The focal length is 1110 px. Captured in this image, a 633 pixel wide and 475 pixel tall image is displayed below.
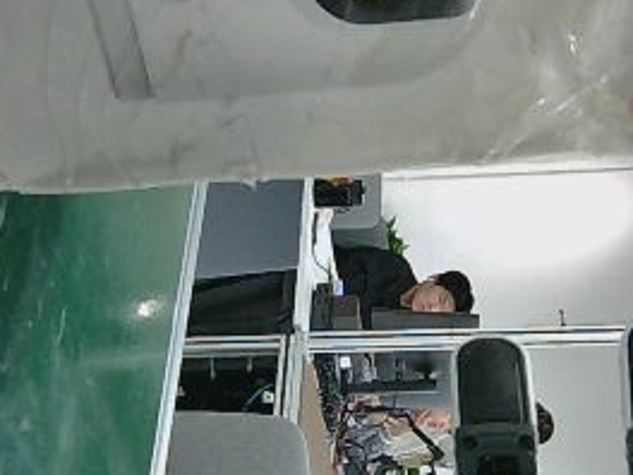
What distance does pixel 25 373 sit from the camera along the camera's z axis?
0.869 ft

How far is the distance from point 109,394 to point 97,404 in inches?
0.55

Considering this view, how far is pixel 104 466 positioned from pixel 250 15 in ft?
0.526

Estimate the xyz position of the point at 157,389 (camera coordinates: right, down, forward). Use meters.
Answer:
(-0.055, 0.053, 0.386)

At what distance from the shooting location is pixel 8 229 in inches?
10.29

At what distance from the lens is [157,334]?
0.390 m

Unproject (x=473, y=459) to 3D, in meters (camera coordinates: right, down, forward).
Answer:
(0.032, 0.045, 0.223)

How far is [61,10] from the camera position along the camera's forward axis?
21.6 cm

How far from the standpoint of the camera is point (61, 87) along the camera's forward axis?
0.226 metres

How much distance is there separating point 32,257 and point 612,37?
0.487 feet

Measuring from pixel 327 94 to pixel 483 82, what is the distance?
0.100 ft

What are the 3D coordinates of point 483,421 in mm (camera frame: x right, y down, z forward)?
(35, 38, 227)

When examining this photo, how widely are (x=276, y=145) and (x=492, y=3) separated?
52 mm

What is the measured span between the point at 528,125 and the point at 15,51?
100 millimetres

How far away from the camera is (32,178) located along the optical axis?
0.788ft

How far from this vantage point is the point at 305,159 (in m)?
0.229

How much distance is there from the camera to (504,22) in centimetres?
20.7

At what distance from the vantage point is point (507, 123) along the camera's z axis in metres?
0.217
